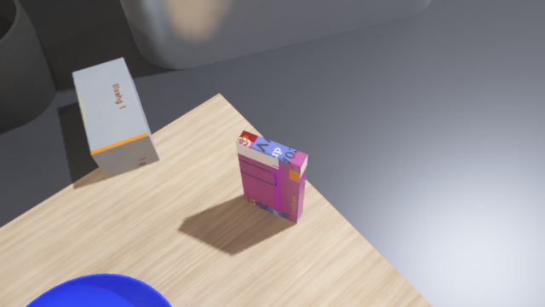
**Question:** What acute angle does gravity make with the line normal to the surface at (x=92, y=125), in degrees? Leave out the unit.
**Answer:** 0

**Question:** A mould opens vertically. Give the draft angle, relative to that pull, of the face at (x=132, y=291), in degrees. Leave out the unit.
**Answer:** 35

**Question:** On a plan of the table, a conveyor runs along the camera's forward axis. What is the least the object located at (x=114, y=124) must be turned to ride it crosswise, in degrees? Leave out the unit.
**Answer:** 67

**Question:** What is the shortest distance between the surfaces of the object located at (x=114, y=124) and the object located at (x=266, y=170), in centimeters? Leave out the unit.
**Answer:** 7.4

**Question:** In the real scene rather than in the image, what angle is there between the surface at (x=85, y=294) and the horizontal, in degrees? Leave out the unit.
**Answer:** 50

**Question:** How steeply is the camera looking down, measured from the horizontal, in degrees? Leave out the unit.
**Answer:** 57

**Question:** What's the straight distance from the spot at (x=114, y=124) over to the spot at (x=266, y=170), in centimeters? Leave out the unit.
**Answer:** 12.2

